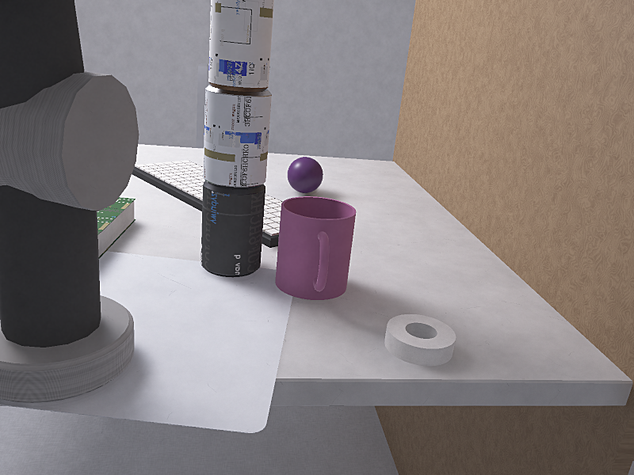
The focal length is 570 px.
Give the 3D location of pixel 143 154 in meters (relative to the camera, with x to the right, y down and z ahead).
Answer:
(-0.371, -0.177, 1.230)

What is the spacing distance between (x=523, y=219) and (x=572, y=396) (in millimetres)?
289

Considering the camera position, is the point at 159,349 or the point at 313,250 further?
the point at 313,250

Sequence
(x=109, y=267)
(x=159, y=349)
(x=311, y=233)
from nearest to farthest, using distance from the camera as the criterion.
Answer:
(x=159, y=349)
(x=311, y=233)
(x=109, y=267)

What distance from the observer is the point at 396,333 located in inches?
22.22

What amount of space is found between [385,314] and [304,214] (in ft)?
0.53

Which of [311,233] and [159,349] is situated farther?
[311,233]

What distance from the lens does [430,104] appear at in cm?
116.8

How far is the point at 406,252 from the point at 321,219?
9.71 inches

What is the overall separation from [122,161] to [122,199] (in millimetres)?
398

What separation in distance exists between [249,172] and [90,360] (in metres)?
0.28

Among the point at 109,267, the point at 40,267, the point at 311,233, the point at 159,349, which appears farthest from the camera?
the point at 109,267

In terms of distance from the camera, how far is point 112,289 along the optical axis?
634mm

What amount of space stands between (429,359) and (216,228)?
0.28 metres

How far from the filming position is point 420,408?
1.15 m

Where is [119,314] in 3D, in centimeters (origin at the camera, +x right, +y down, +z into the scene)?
(-17.7, 6.9, 51.4)

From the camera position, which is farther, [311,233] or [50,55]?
[311,233]

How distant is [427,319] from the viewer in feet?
1.97

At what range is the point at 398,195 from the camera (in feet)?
3.68

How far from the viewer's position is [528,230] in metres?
0.77

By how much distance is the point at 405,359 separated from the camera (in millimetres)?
553

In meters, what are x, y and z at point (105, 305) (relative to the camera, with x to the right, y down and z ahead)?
(-0.194, 0.063, 0.526)

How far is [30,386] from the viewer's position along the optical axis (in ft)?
1.43
